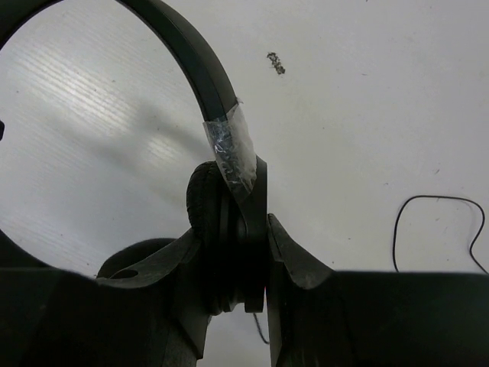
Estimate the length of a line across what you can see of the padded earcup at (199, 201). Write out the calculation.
Actual span ≈ 1.4 cm
Edges: (186, 200), (220, 204)
Span in pixels = sqrt((220 - 186)^2 + (204 - 200)^2) = 34 px
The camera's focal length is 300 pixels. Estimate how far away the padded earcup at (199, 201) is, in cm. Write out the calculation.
Distance = focal length * actual span / span in pixels = 300 * 1.4 / 34 = 12.4 cm
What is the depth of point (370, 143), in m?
0.381
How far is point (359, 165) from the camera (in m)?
0.378
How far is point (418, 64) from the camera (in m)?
0.394
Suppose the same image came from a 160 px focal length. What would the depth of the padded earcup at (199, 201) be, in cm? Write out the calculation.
Distance = focal length * actual span / span in pixels = 160 * 1.4 / 34 = 6.6 cm
